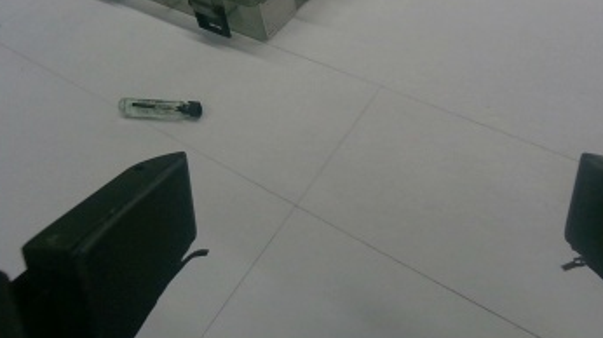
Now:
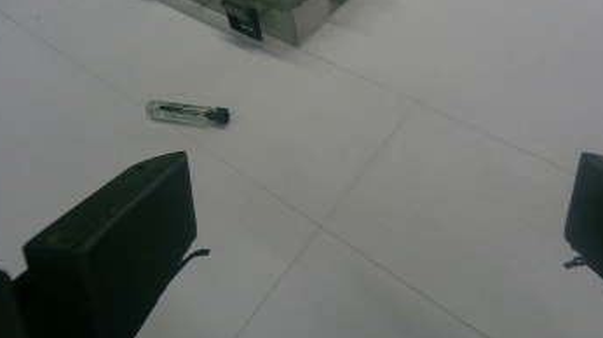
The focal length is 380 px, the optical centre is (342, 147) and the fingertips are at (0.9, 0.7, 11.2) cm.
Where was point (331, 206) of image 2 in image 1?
[305, 186]
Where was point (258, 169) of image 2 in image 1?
[233, 157]
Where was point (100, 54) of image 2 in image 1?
[68, 58]
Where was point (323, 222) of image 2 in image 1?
[297, 201]
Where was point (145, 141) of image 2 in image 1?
[120, 139]
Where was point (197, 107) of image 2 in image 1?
[169, 102]
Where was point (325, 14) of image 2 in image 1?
[290, 10]
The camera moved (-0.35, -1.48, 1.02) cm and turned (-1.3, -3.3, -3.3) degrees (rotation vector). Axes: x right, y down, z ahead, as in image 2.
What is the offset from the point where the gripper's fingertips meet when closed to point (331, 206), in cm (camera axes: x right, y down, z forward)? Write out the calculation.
In image 1: (305, 186)
Lens distortion: small
Without the rotation = (305, 186) rotated by (1.3, 3.3, 3.3) degrees = (325, 176)
Disparity in y = 176 - 206 = -30 px
Pixels from centre = 176 - 147 = 29 px
Depth = (focal length · move down - pixels from centre · move ahead) / disparity = (380 · (-1.48) - 29 · 1.02) / (-30) = (-562.4 - 29.58) / (-30) = -591.98 / (-30) = 19.7 cm
Right of the camera = (x - centre x) · depth / focal length = (331 - 342) · 19.7 / 380 = -0.6 cm
Down from the camera = (y - centre y) · depth / focal length = (206 - 147) · 19.7 / 380 = 3.1 cm
Offset = (right, down, depth) - fingertips = (-0.6, 3.1, 19.7) - (0.9, 0.7, 11.2) = (-1.5, 2.4, 8.5) cm
Would closing now pinch that exact spot? no
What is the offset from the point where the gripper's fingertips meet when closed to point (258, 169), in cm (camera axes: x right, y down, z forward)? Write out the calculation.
In image 1: (233, 157)
Lens distortion: small
Without the rotation = (233, 157) rotated by (1.3, 3.3, 3.3) degrees = (256, 143)
Disparity in y = 143 - 169 = -26 px
Pixels from centre = 143 - 147 = -4 px
Depth = (focal length · move down - pixels from centre · move ahead) / disparity = (380 · (-1.48) - (-4) · 1.02) / (-26) = (-562.4 - (-4.08)) / (-26) = -558.32 / (-26) = 21.5 cm
Right of the camera = (x - centre x) · depth / focal length = (258 - 342) · 21.5 / 380 = -4.8 cm
Down from the camera = (y - centre y) · depth / focal length = (169 - 147) · 21.5 / 380 = 1.2 cm
Offset = (right, down, depth) - fingertips = (-4.8, 1.2, 21.5) - (0.9, 0.7, 11.2) = (-5.7, 0.5, 10.3) cm
Would closing now pinch that exact spot? no
